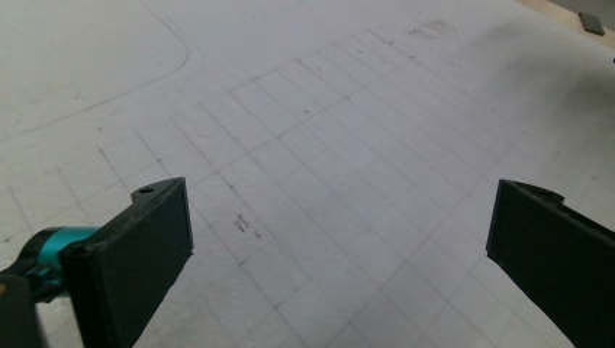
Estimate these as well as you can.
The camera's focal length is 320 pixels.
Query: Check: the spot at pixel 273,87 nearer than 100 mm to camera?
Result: no
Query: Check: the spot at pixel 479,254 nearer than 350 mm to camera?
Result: yes
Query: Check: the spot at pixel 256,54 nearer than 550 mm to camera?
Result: yes
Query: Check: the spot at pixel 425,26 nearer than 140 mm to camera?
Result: no
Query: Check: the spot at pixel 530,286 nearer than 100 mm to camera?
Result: yes
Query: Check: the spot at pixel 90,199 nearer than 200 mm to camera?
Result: yes
